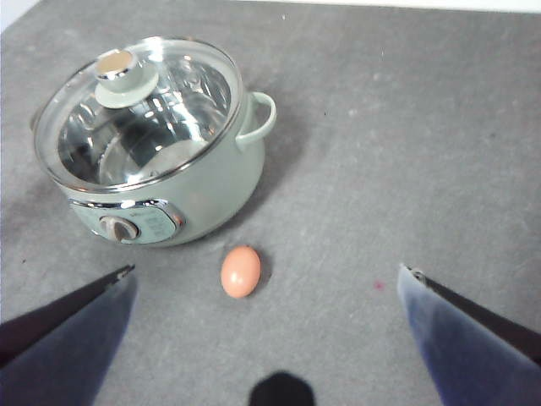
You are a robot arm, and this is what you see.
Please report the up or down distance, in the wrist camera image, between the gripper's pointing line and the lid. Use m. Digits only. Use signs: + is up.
0.005
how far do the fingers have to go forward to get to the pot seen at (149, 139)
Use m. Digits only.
0.403
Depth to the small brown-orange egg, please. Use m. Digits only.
0.407
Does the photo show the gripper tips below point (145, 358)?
no
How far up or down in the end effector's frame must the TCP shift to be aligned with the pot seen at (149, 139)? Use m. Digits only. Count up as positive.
-0.037
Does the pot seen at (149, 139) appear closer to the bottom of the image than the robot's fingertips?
no
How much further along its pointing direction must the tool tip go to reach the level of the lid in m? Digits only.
0.389
